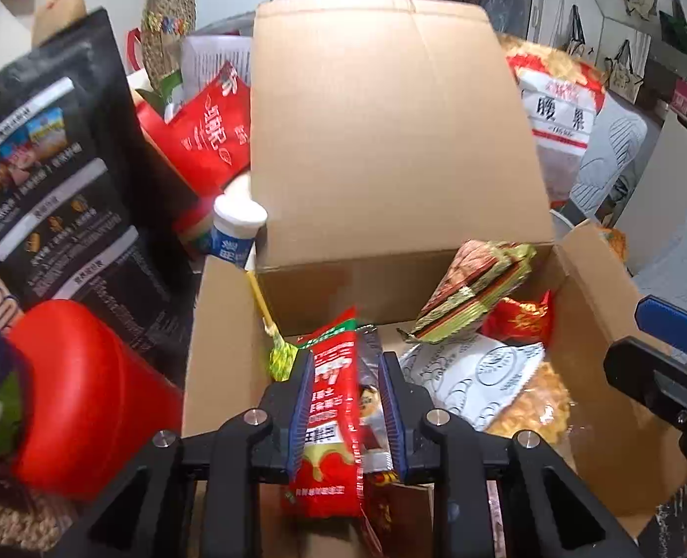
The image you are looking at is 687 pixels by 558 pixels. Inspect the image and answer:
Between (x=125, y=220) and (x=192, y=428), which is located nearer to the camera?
(x=192, y=428)

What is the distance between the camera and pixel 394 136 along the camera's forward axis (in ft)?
0.630

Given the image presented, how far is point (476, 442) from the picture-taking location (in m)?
0.064

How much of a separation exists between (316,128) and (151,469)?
0.666ft

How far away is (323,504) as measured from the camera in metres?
0.130

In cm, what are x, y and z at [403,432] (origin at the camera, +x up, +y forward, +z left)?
(-4.2, 7.4, -1.6)

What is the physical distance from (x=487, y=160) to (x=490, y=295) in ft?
0.360

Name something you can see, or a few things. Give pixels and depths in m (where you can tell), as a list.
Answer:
- small white-blue bottle [236, 227]: 0.163 m
- red container [87, 406]
- small red packet [518, 316]: 0.214 m
- black pouch [42, 178]
- green-gold foil packet [479, 287]: 0.156 m
- white printed packet [469, 376]: 0.161 m

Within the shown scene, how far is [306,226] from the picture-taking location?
0.620 ft

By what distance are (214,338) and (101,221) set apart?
0.096 metres

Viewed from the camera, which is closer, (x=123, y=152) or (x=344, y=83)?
(x=123, y=152)

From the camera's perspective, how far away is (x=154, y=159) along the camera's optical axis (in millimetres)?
142

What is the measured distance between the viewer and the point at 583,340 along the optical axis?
17.6 centimetres

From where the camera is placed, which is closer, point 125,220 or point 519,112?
point 125,220

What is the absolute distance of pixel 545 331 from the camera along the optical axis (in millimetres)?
211

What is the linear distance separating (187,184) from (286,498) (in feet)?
0.646

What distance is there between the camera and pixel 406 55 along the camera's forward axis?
0.628 feet

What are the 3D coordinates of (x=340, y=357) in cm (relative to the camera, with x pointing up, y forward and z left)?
(-4.8, 18.3, 0.2)
